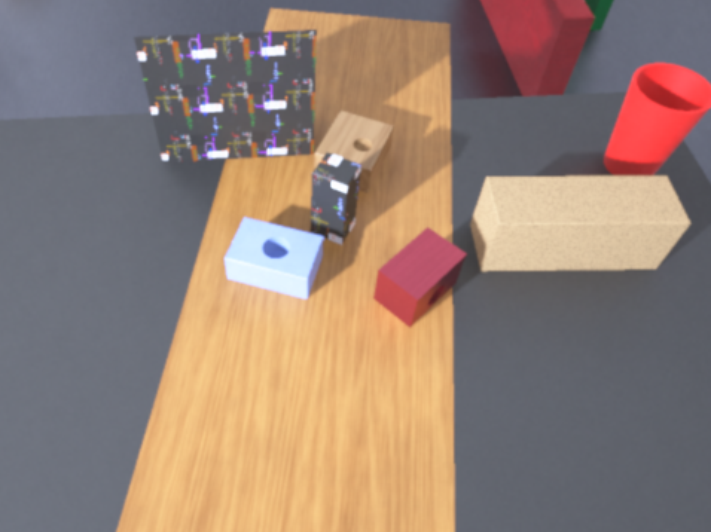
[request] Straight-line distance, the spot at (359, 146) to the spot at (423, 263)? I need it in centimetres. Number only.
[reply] 15.6
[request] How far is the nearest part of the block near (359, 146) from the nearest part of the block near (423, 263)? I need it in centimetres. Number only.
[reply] 8.5
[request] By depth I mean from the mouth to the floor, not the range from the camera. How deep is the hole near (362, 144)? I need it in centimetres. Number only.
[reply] 0.7
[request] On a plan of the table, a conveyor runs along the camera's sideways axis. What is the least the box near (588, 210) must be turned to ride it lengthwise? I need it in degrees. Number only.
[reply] 4
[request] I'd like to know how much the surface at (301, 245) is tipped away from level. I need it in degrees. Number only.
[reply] 0
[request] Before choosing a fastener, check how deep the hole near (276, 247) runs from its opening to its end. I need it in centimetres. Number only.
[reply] 1.9
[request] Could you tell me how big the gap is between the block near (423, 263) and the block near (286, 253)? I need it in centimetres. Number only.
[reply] 5.2
